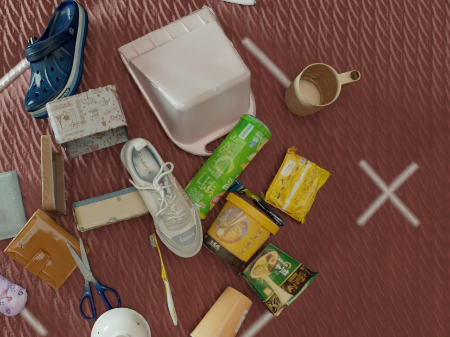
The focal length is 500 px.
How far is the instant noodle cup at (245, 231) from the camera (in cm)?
97.0
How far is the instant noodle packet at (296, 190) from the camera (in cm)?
101.5
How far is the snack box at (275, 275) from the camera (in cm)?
97.3
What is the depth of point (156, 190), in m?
0.85
